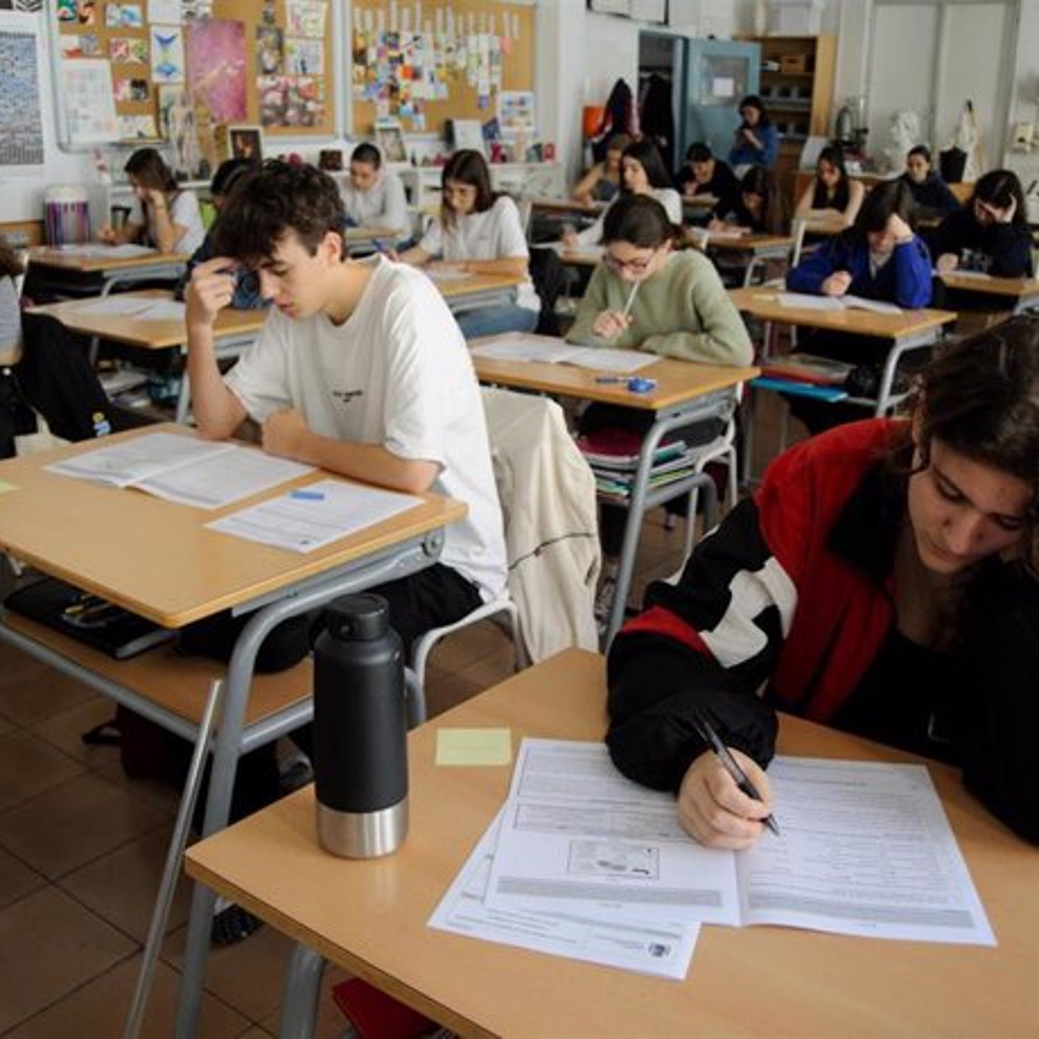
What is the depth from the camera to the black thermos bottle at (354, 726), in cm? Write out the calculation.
Edge pixels: (357, 593), (364, 859)
Physical size parallel to the image plane: about 22.9 cm
Size in the image = sqrt((364 - 357)^2 + (859 - 593)^2) = 266 px
Focal length: about 1200 px
Distance from the camera = focal length * physical size / size in the image = 1200 * 22.9 / 266 = 103.3 cm
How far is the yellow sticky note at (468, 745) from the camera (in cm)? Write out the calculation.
Edge pixels: (435, 747), (512, 747)
Physical size parallel to the image plane: about 8.1 cm
Size in the image = 512 - 435 = 77 px
Distance from the camera = focal length * physical size / size in the image = 1200 * 8.1 / 77 = 126.2 cm
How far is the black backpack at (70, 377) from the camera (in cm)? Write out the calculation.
Edge pixels: (28, 311), (79, 441)
Physical size parallel to the image plane: about 37.2 cm
Size in the image = sqrt((79 - 28)^2 + (441 - 311)^2) = 140 px
Distance from the camera = focal length * physical size / size in the image = 1200 * 37.2 / 140 = 318.9 cm
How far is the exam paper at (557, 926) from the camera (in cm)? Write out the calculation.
Edge pixels: (465, 861), (680, 980)
Physical size parallel to the image plane: about 19.9 cm
Size in the image = sqrt((680 - 465)^2 + (980 - 861)^2) = 246 px
Distance from the camera = focal length * physical size / size in the image = 1200 * 19.9 / 246 = 97.1 cm
